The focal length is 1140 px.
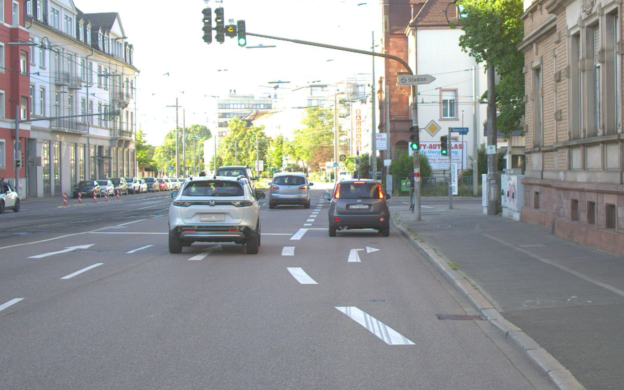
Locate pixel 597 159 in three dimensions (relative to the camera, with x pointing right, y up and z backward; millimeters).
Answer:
(5597, 691, -22413)

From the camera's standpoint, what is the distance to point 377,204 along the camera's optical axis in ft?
96.0

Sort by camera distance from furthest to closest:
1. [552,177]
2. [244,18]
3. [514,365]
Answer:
[244,18] > [552,177] > [514,365]

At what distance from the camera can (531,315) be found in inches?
480

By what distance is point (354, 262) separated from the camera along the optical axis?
20162 mm

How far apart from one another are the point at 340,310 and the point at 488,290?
101 inches

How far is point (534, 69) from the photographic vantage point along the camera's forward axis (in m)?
33.2

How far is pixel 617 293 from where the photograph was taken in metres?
13.6

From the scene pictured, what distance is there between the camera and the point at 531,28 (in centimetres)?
3435

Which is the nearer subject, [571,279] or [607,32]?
[571,279]

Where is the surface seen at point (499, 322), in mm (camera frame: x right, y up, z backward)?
(1962, -1325, -11950)

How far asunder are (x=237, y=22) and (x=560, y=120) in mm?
11636

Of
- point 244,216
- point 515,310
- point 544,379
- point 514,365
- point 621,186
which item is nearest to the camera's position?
point 544,379

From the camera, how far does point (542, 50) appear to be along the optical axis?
32.4m

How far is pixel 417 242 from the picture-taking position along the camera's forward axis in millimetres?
26354

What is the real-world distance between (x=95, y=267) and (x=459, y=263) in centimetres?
584

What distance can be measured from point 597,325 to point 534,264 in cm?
712

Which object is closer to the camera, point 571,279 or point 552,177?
point 571,279

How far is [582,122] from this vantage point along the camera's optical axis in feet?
78.5

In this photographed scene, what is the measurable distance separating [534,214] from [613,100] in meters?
12.7

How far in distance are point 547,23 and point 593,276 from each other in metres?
16.8

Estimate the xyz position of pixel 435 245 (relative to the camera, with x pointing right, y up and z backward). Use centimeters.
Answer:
(252, -104, -2328)

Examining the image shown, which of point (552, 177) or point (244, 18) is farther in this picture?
point (244, 18)
